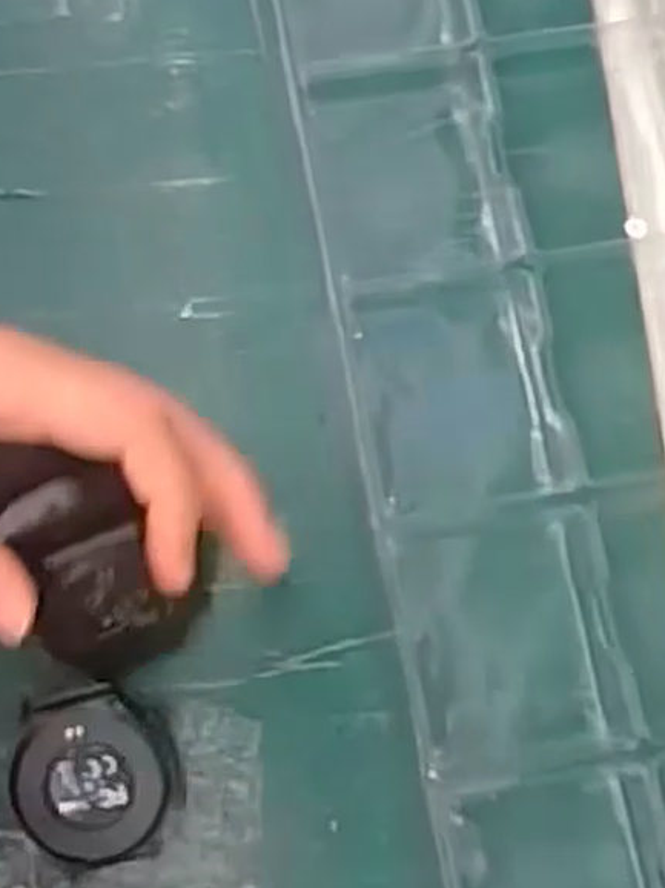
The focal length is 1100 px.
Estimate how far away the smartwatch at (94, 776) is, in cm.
30.8
